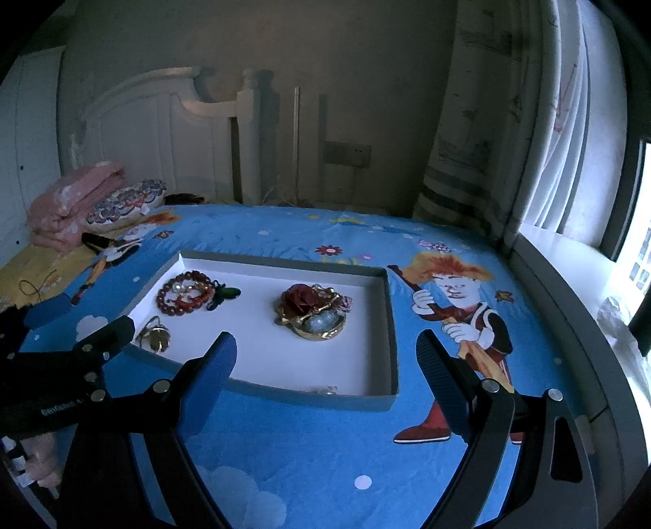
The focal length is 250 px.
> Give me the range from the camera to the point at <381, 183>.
0.935 metres
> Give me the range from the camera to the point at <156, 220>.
0.476 metres
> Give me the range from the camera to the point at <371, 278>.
0.316 metres
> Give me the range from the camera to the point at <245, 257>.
0.322 metres
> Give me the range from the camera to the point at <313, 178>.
0.957 metres
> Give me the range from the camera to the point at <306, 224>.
0.480 metres
